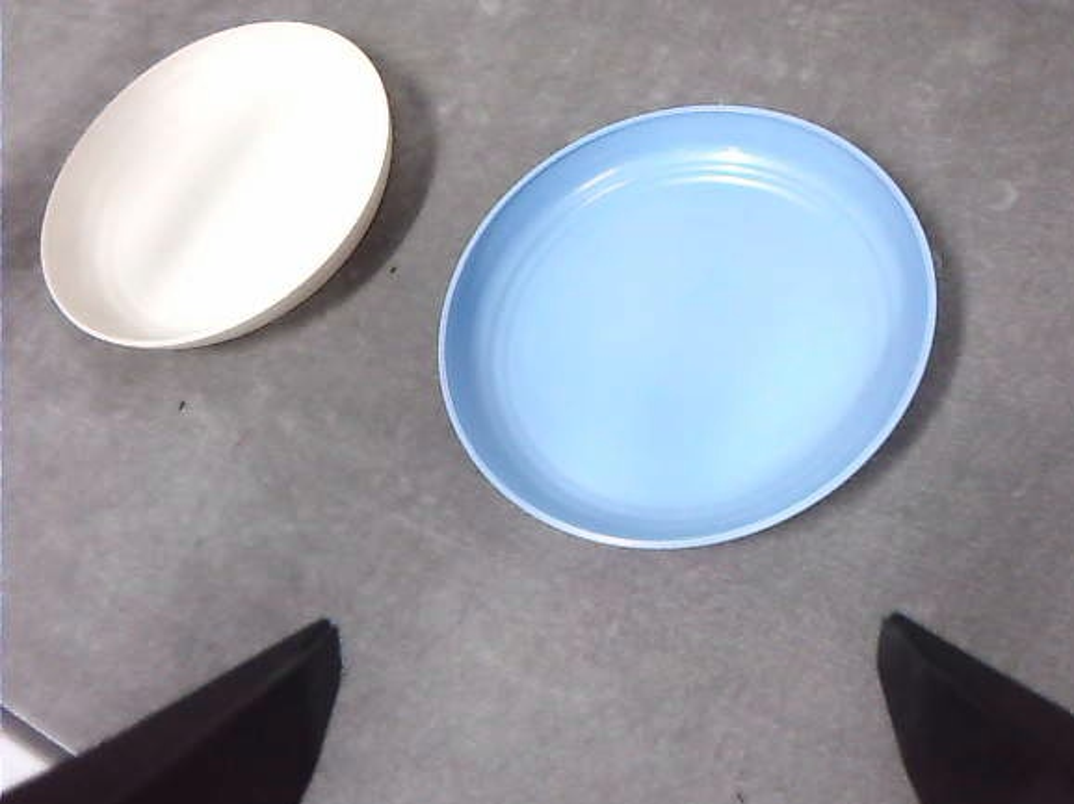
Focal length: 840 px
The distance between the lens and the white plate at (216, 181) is 17.8 in.
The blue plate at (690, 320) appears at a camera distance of 14.0 in.
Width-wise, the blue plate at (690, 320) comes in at 7.8 in.
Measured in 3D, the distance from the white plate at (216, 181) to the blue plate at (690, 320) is 10.9 in.
